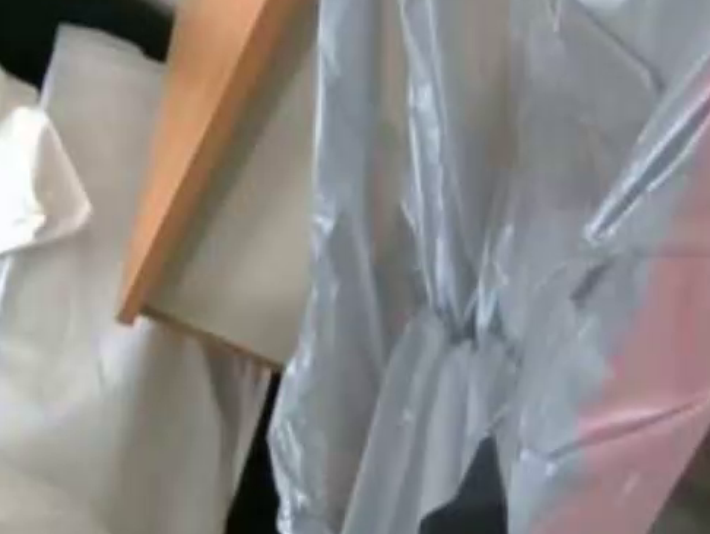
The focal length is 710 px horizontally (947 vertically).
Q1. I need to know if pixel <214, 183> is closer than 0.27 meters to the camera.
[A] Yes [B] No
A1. B

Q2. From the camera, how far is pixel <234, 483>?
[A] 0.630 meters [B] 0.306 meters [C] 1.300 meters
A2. A

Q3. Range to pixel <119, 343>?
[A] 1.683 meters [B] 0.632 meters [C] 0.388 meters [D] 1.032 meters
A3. B

